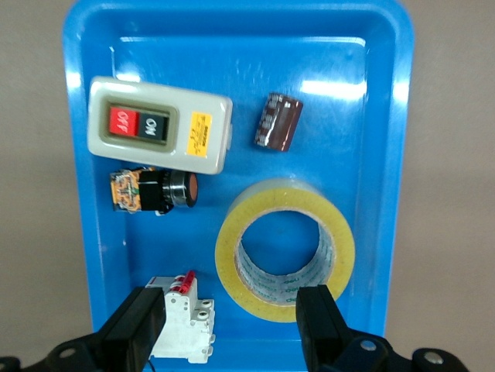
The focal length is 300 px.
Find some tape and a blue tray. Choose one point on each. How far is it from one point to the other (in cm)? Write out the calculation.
Tape: pixel (265, 294), depth ≈ 25.1 cm
Blue tray: pixel (336, 54), depth ≈ 24.8 cm
Offset in the image plane ≈ 20.9 cm
Depth offset = 25.1 − 24.8 = 0.3 cm
Total distance = √(offset in the image plane² + depth offset²) = √(20.9² + 0.3²) = 20.9 cm
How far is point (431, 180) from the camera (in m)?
0.269
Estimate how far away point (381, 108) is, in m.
0.239
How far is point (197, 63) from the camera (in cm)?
25.0
